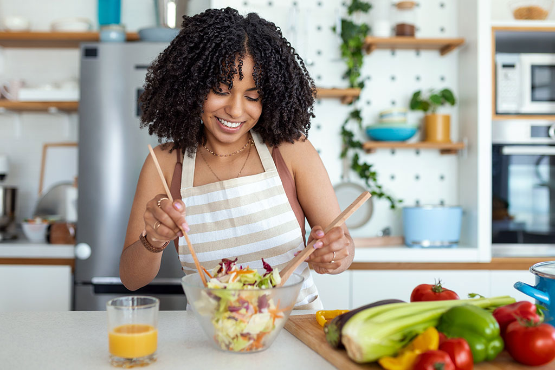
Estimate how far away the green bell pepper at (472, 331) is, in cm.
79.2
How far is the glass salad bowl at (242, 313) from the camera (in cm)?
83.7
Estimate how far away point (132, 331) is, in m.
0.808
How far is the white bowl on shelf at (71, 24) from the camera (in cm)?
271.5
